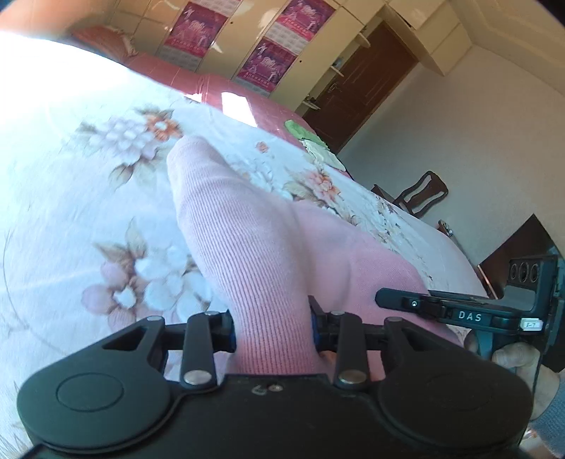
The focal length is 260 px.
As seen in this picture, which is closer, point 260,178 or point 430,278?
point 260,178

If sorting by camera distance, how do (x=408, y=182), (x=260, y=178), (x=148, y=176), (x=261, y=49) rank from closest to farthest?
1. (x=148, y=176)
2. (x=260, y=178)
3. (x=261, y=49)
4. (x=408, y=182)

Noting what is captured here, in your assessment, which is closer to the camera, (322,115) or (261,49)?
(261,49)

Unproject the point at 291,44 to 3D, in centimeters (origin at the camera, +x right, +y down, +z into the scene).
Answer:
(13.2, -177.0, 189.7)

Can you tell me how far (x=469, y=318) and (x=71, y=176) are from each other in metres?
0.346

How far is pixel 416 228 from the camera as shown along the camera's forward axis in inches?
26.47

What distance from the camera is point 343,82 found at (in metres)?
2.721

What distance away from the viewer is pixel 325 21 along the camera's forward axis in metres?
1.741

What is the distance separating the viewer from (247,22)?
165.5 cm

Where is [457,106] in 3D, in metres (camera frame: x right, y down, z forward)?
(2.020, -1.499, 2.147)

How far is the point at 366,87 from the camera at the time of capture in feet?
9.251

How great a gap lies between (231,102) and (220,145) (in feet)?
3.785

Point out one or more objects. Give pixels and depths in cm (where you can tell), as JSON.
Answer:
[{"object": "chair", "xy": [420, 194], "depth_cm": 250.4}, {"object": "floral bedspread", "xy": [88, 194], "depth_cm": 16.1}, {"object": "small pink ribbed knit garment", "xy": [247, 230]}]

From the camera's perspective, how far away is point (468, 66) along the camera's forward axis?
197.6 centimetres

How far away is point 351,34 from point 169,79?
5.955 ft

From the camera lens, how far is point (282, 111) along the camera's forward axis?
1.782 meters

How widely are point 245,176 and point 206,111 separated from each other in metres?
0.156

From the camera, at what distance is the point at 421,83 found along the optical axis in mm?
2554
